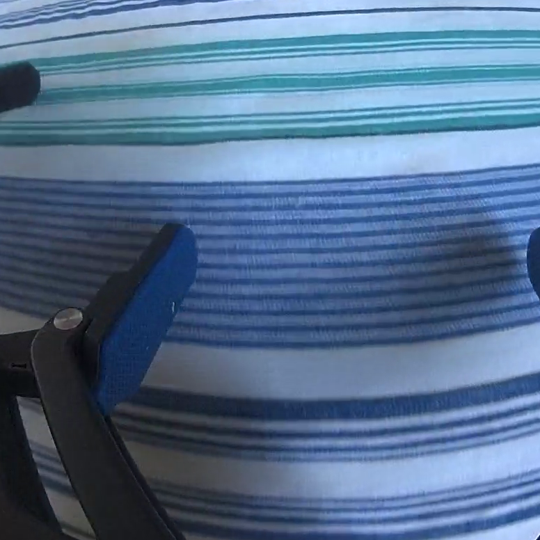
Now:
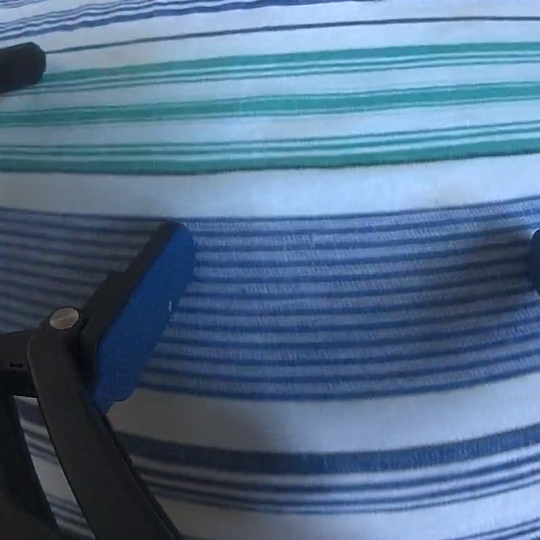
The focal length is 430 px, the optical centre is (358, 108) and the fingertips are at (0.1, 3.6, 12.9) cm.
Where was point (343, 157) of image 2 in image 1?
[329, 128]
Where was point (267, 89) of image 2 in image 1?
[261, 69]
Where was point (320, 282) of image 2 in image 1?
[304, 239]
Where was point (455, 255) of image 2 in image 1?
[429, 218]
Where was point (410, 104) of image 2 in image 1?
[392, 83]
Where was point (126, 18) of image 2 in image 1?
[133, 7]
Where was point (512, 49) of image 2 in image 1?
[490, 35]
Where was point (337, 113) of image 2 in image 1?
[325, 90]
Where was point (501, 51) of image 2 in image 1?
[479, 38]
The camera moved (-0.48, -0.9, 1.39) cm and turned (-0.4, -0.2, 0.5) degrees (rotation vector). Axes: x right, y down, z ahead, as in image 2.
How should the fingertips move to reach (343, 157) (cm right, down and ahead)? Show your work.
In image 1: (329, 128)
Lens distortion: small
With the camera's turn undone = (329, 128) rotated by (0.4, 0.2, -0.5) degrees = (331, 125)
Parallax in y = 125 - 157 = -32 px
Pixels from centre = 125 - 108 = 17 px
Depth = (focal length * move down - pixels from centre * move ahead) / parallax = (430 * (-0.9) - 17 * 1.39) / (-32) = (-387 - 23.63) / (-32) = -410.63 / (-32) = 12.8 cm
Right of the camera = (x - centre x) * depth / focal length = (343 - 358) * 12.8 / 430 = -0.4 cm
Down from the camera = (y - centre y) * depth / focal length = (157 - 108) * 12.8 / 430 = 1.5 cm
From the fingertips = (right, down, depth) - fingertips = (-0.4, 1.5, 12.8) - (0.1, 3.6, 12.9) = (-0.5, -2.1, -0.1) cm
Between the fingers? no
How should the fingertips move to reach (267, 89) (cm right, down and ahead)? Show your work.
In image 1: (261, 69)
Lens distortion: small
With the camera's turn undone = (261, 69) rotated by (0.4, 0.2, -0.5) degrees = (262, 67)
Parallax in y = 67 - 89 = -22 px
Pixels from centre = 67 - 108 = -41 px
Depth = (focal length * move down - pixels from centre * move ahead) / parallax = (430 * (-0.9) - (-41) * 1.39) / (-22) = (-387 - (-56.99)) / (-22) = -330.01 / (-22) = 15.0 cm
Right of the camera = (x - centre x) * depth / focal length = (267 - 358) * 15.0 / 430 = -3.2 cm
Down from the camera = (y - centre y) * depth / focal length = (89 - 108) * 15.0 / 430 = -0.7 cm
From the fingertips = (right, down, depth) - fingertips = (-3.2, -0.7, 15.0) - (0.1, 3.6, 12.9) = (-3.3, -4.3, 2.1) cm
Between the fingers? no
